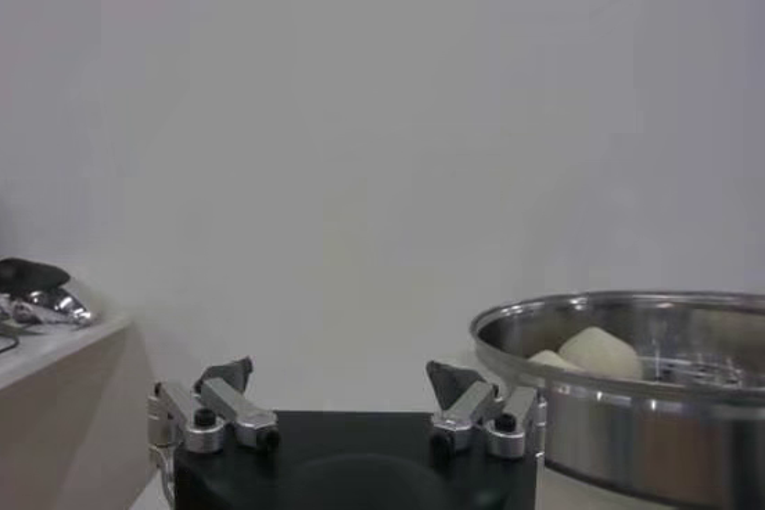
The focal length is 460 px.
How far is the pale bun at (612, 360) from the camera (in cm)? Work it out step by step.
Actual size ≈ 7.7 cm
Opposite edges: (570, 339), (642, 375)
Size in pixels = √((642 - 570)² + (375 - 339)²) = 80 px
Depth = focal length · actual size / size in pixels = 460 · 7.7 / 80 = 44.3 cm
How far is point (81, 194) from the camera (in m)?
0.788
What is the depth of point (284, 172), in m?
0.744
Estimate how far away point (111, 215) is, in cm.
78.4
